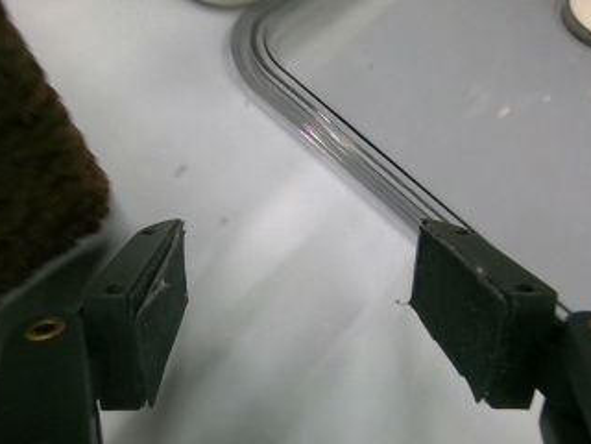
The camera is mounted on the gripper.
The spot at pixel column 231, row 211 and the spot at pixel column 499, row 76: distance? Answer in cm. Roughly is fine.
Roughly 13 cm
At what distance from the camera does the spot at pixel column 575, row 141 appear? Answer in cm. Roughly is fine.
Roughly 16 cm
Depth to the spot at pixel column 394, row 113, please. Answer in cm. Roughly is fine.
Roughly 15 cm
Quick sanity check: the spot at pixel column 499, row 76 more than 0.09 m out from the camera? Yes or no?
Yes
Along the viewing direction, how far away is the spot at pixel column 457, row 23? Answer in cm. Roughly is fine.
Roughly 18 cm
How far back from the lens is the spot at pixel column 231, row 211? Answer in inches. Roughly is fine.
Roughly 5 in
